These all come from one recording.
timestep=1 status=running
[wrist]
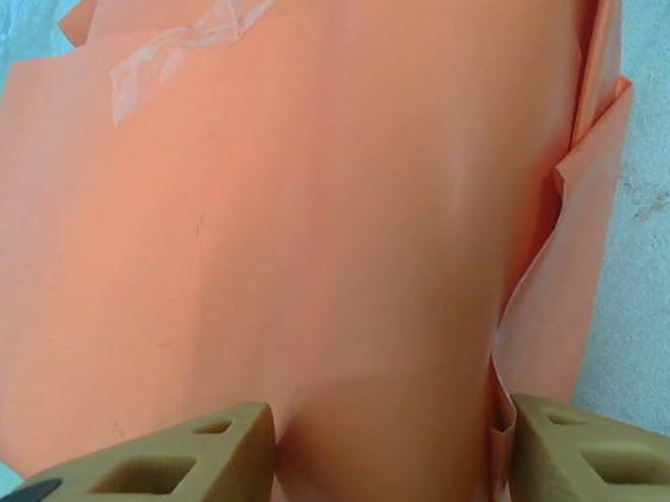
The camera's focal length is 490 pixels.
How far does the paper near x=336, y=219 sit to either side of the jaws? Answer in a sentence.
Centering the tool tip on the paper near x=336, y=219 calls for a sideways translation of 0.9 cm left.
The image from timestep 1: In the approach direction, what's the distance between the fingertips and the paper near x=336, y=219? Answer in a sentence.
The along-axis distance from the fingertips to the paper near x=336, y=219 works out to 0.9 cm.
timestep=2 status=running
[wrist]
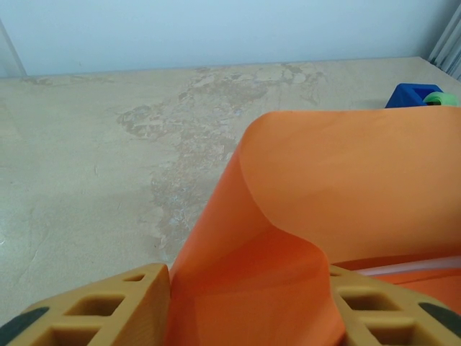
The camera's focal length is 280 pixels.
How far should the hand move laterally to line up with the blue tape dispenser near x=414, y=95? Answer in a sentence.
With respect to the gripper tips, the lateral displacement of the blue tape dispenser near x=414, y=95 is 24.7 cm right.
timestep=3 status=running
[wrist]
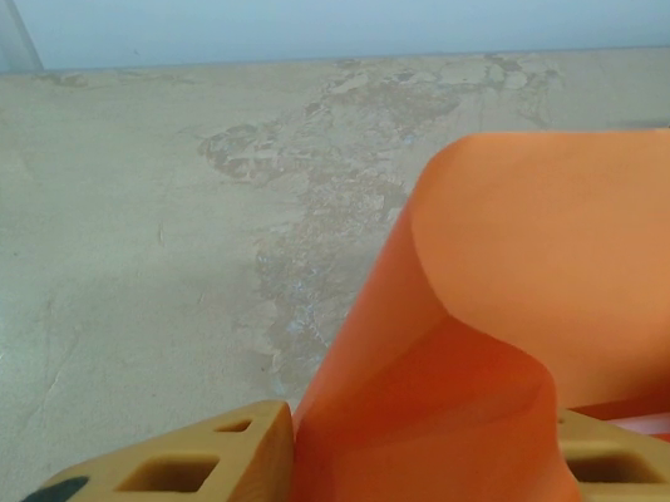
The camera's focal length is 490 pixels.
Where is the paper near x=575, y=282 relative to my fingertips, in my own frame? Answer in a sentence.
Along the gripper's own axes, the paper near x=575, y=282 is offset from the fingertips by 3.3 cm right, 2.8 cm up and 0.3 cm forward.
